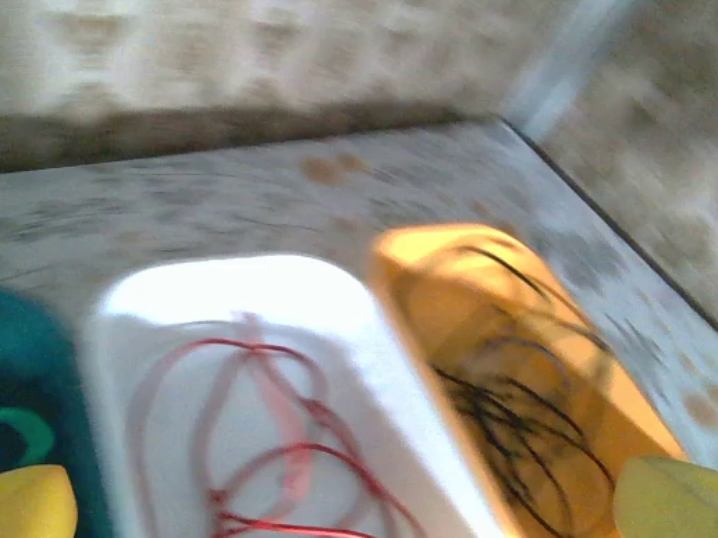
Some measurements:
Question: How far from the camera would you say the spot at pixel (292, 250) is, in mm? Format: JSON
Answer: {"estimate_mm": 419}

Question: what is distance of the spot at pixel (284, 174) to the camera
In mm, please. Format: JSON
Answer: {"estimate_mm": 476}

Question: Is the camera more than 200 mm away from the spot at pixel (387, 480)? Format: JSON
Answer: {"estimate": true}

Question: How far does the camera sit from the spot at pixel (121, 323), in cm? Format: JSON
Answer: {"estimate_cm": 26.6}

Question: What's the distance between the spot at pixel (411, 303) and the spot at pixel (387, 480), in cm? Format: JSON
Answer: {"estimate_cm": 15.0}

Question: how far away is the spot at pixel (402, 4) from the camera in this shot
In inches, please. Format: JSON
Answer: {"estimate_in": 19.2}

